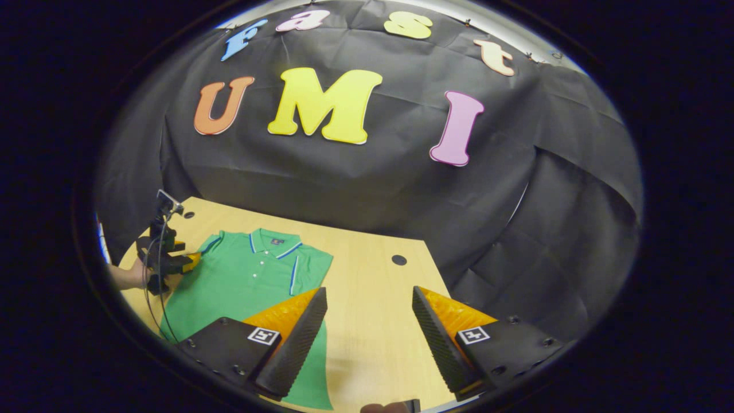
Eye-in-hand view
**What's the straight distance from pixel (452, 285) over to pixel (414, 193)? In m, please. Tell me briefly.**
Estimated: 0.678 meters.

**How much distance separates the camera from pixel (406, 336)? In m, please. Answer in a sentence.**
It's roughly 0.312 meters from the lens.

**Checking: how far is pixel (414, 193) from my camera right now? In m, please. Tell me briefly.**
0.638 meters or so.

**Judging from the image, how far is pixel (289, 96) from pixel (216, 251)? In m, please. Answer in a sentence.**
I get 0.620 meters.

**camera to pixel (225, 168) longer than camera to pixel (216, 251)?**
Yes.

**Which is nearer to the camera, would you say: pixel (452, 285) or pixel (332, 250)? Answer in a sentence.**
The closer one is pixel (332, 250).

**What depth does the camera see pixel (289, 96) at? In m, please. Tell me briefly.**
Close to 0.468 meters.

